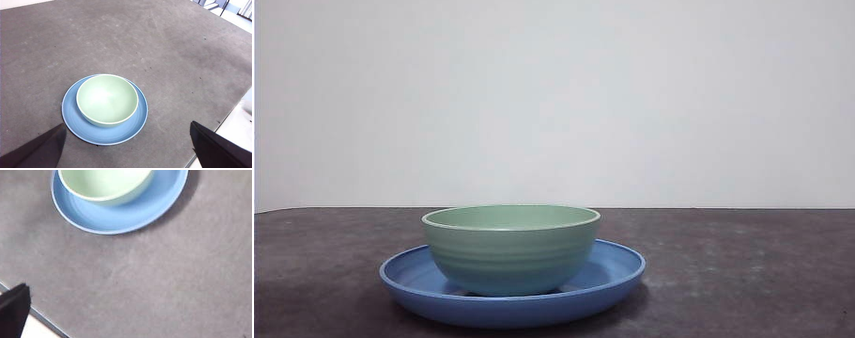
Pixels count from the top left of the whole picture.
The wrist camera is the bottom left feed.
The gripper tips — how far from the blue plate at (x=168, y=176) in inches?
14.0 inches.

